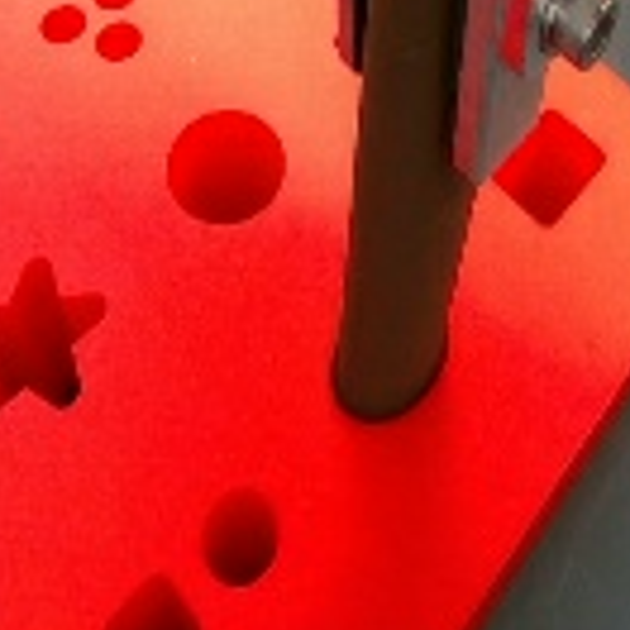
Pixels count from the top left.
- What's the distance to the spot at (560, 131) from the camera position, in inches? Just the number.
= 9.5
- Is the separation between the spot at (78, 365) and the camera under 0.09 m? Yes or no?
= No
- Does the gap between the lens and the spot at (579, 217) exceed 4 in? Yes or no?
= Yes
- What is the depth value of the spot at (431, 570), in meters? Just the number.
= 0.174
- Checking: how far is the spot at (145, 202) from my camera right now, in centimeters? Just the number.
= 22.0
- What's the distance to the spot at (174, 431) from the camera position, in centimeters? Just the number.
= 18.9
